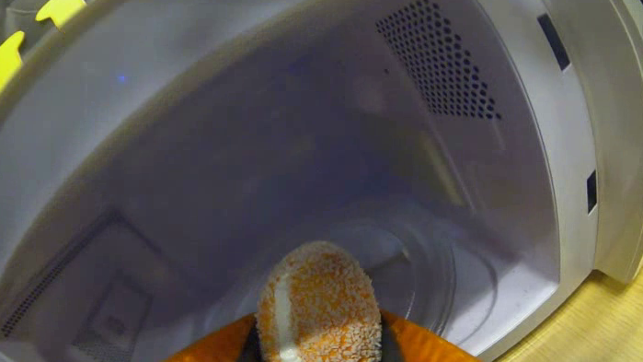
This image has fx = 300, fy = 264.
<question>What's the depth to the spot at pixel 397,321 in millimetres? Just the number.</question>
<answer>119</answer>
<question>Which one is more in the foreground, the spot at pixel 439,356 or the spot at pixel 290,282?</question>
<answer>spot at pixel 439,356</answer>
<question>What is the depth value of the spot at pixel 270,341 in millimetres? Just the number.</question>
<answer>107</answer>
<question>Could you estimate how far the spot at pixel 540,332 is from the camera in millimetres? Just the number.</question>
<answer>124</answer>
